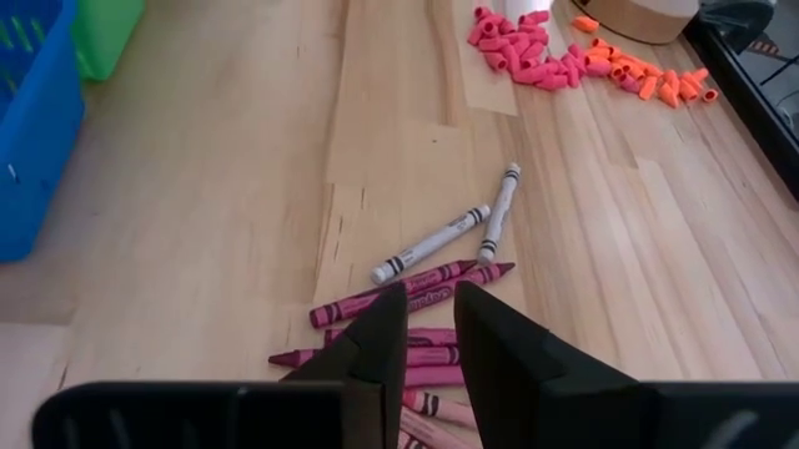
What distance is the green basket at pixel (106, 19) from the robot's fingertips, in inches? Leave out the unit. 8.6
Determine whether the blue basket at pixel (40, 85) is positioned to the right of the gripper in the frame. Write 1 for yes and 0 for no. 0
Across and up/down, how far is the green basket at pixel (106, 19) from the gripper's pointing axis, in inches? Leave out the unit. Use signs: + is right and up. [-6.1, 3.3]
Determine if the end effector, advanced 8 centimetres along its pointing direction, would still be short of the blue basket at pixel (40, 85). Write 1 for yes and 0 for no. 0
